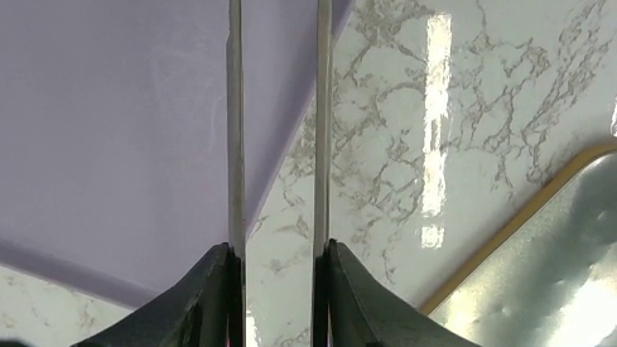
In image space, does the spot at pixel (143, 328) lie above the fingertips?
no
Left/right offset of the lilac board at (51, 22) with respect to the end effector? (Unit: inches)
left by 4.0
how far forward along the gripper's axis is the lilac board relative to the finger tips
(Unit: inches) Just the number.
4.6
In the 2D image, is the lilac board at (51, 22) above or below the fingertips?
above
